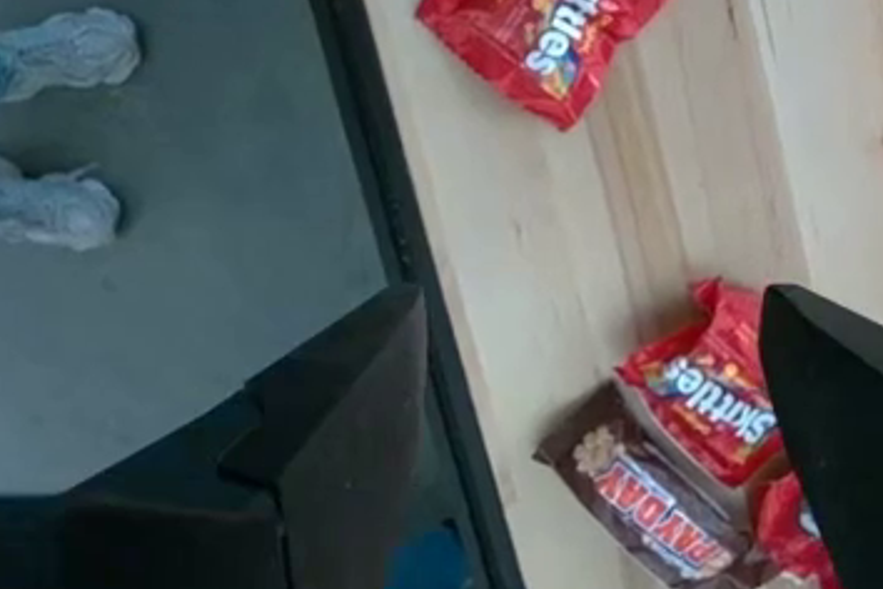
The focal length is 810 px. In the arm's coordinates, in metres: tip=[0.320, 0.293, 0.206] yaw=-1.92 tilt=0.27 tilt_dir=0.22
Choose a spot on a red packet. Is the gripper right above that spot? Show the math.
Red packet: at (707, 390)
Where the gripper would land: (646, 169)
Offset right in the image ≈ 0.025 m
Offset up in the image ≈ -0.079 m
Image right, in the arm's axes = (cos(yaw), sin(yaw)) = (cos(-1.92), sin(-1.92)) = (-0.342, -0.940)
Image up, in the arm's axes = (-sin(yaw), cos(yaw)) = (0.940, -0.342)
Move = offset right × image right + offset up × image up = 0.025 × (-0.342, -0.940) + (-0.079) × (0.940, -0.342) = (-0.083, 0.004) m
New position = tip + move = (0.320, 0.293) + (-0.083, 0.004) = (0.237, 0.297) m
Length of the move = √((-0.083)² + 0.004²) = 0.083 m
Lined up (within 0.02 m)? 0.083 ≥ 0.02, so no
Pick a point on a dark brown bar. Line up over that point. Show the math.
Dark brown bar: at (649, 495)
Where the gripper would land: (646, 169)
Offset right in the image ≈ 0.005 m
Offset up in the image ≈ -0.121 m
Image right, in the arm's axes = (cos(yaw), sin(yaw)) = (cos(-1.92), sin(-1.92)) = (-0.342, -0.940)
Image up, in the arm's axes = (-sin(yaw), cos(yaw)) = (0.940, -0.342)
Move = offset right × image right + offset up × image up = 0.005 × (-0.342, -0.940) + (-0.121) × (0.940, -0.342) = (-0.115, 0.037) m
New position = tip + move = (0.320, 0.293) + (-0.115, 0.037) = (0.205, 0.330) m
Length of the move = √((-0.115)² + 0.037²) = 0.121 m
Lined up to begin with (within 0.02 m)? 0.121 ≥ 0.02, so no
